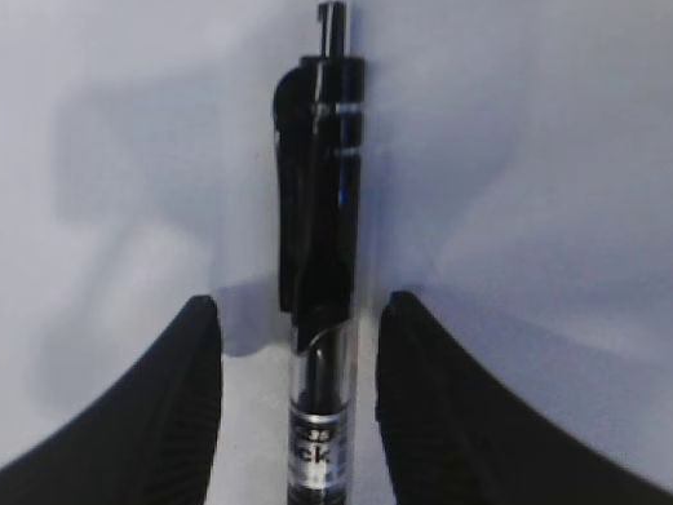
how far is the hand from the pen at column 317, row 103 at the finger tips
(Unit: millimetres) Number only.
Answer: 41
